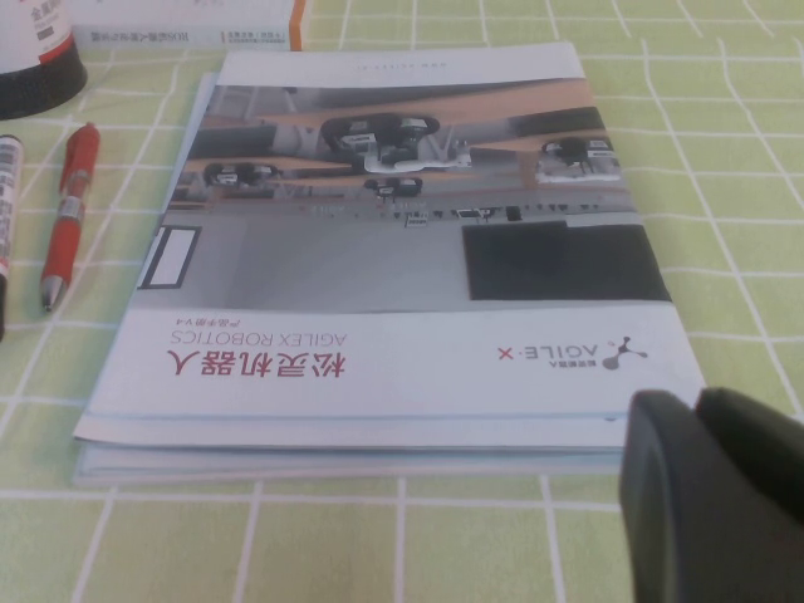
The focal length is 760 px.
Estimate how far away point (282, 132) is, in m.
0.396
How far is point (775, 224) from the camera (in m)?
0.352
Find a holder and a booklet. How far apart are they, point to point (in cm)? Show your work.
Holder: pixel (38, 69), depth: about 42.5 cm
Booklet: pixel (402, 240), depth: about 32.8 cm
Offset across the image: about 22.6 cm
Depth offset = 42.5 - 32.8 = 9.7 cm
Total distance = sqrt(offset across the image^2 + depth offset^2) = sqrt(22.6^2 + 9.7^2) = 24.6 cm
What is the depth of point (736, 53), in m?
0.481
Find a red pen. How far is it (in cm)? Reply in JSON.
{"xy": [69, 207], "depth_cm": 35.2}
